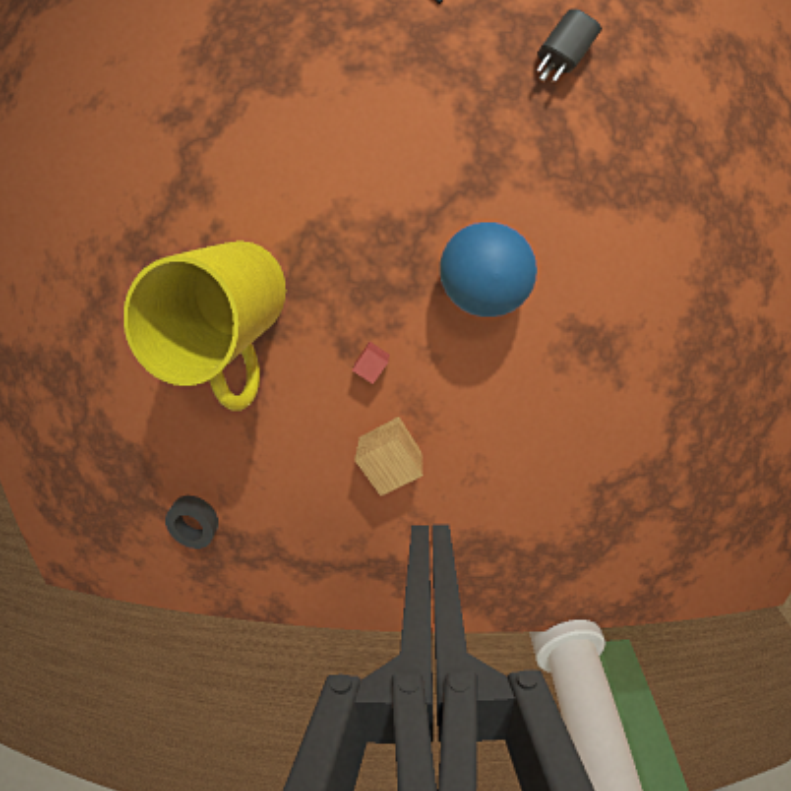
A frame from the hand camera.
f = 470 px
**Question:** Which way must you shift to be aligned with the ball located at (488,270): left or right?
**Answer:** right

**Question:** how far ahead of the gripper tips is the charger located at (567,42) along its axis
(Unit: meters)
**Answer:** 0.210 m

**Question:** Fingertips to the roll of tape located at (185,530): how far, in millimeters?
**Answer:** 377 mm

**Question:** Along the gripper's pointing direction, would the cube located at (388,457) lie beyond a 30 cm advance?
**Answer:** nope

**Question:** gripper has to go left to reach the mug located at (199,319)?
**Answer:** yep

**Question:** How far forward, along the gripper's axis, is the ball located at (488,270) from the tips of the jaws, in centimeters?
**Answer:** 17.3 cm

